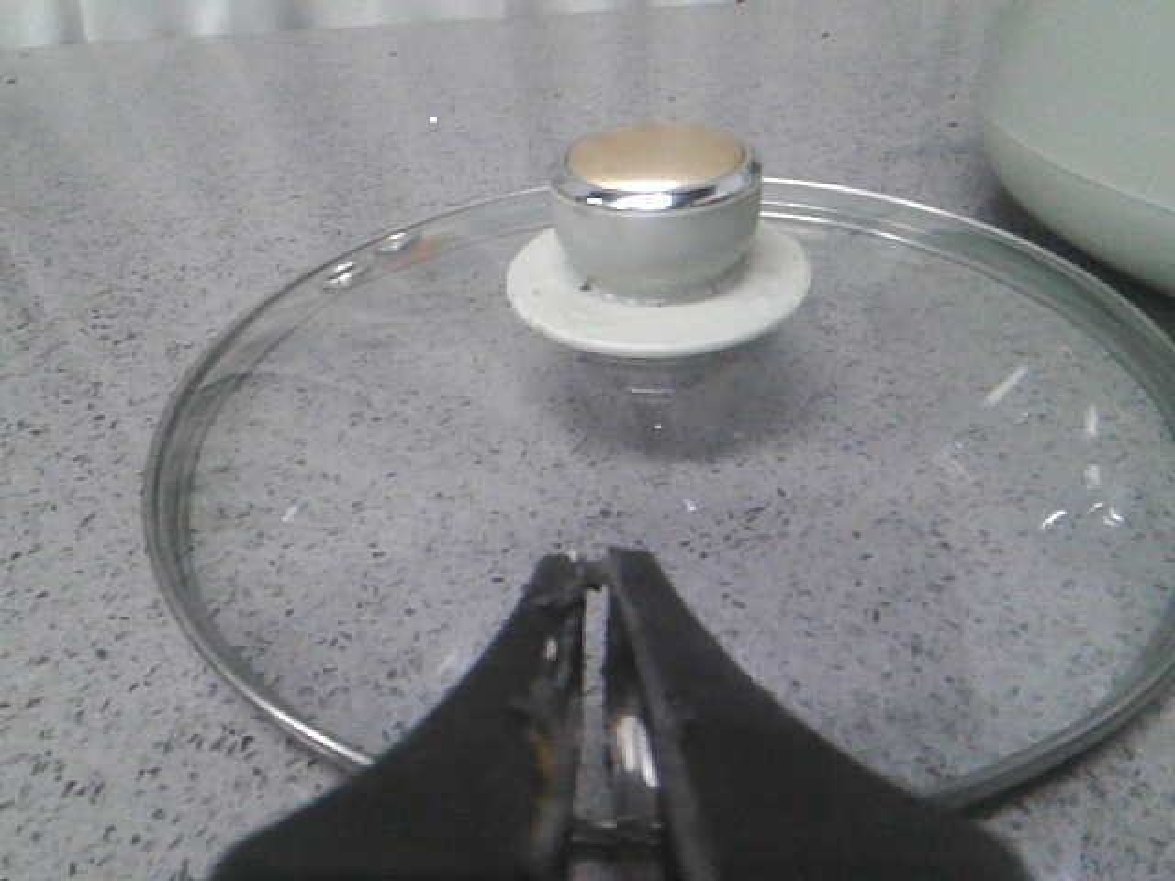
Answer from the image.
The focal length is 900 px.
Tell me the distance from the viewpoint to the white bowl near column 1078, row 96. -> 0.231 m.
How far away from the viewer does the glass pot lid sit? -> 0.191 m.
